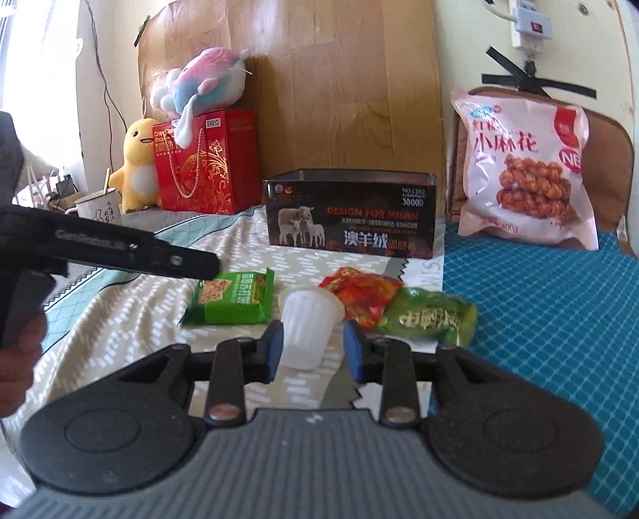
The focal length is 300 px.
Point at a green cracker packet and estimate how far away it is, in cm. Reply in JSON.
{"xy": [230, 302], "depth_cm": 22.9}
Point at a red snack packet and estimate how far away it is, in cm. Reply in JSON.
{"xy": [362, 292], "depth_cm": 24.0}
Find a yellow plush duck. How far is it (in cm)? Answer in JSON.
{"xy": [136, 164], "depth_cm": 55.9}
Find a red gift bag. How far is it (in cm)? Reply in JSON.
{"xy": [206, 162], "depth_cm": 51.2}
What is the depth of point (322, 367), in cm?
18.3
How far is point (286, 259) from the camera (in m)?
0.33
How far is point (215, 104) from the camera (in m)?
0.46
